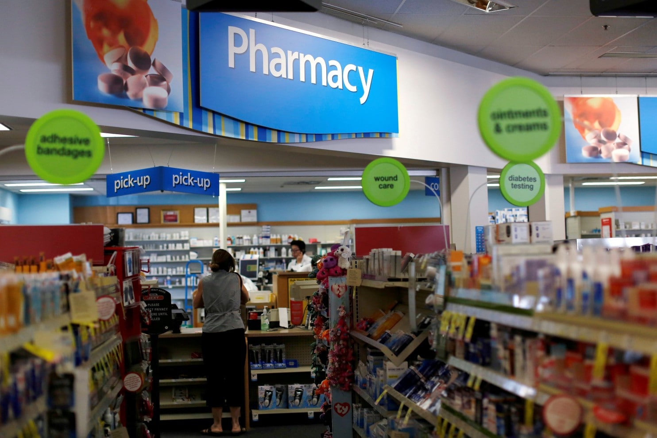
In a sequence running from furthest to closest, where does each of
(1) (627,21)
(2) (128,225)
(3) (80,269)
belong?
1. (2) (128,225)
2. (1) (627,21)
3. (3) (80,269)

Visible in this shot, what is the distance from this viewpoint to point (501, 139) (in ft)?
7.33

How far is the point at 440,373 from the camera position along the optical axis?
327 centimetres

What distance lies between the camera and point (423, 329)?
3.57 metres

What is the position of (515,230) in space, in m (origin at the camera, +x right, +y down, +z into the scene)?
(1.00, 0.06, 3.17)

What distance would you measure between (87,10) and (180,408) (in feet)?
13.8

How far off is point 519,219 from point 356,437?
30.8 ft

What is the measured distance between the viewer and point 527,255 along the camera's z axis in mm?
2141

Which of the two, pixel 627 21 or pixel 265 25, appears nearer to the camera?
pixel 265 25

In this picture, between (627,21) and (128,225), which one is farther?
(128,225)

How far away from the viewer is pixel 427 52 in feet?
27.0

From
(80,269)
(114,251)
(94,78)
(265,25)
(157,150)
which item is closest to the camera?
(80,269)

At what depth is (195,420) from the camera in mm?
6781

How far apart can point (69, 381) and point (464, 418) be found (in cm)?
157

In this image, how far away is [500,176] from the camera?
414 cm

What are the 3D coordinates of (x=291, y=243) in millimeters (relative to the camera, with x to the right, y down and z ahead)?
(-594, 403, 9609)

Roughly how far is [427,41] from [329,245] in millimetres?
7197

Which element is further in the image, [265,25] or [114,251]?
[265,25]

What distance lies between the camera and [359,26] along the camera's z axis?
7590 millimetres

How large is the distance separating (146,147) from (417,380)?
679 cm

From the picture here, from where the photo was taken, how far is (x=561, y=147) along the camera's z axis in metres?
9.56

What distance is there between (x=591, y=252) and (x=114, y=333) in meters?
2.58

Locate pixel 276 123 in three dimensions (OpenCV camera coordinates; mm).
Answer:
(-573, -1039, 6457)
